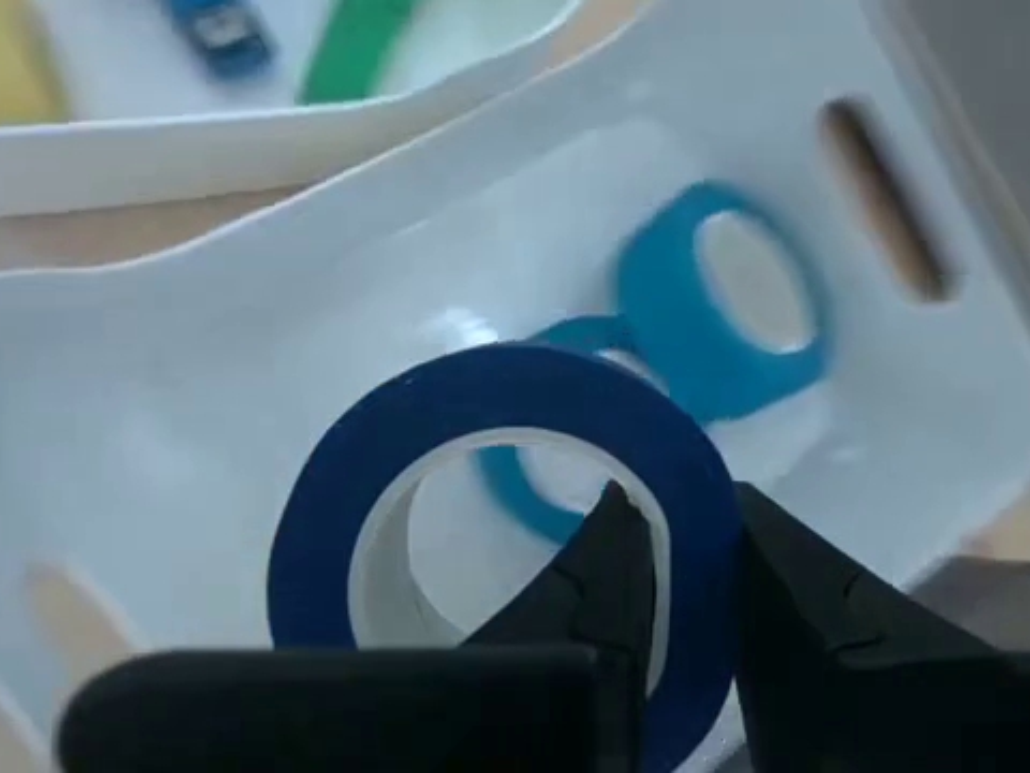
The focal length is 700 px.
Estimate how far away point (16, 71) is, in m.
0.16
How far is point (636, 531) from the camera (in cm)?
8.4
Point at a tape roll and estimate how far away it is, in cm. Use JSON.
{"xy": [730, 376], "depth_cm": 17.7}
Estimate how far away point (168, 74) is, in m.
0.18
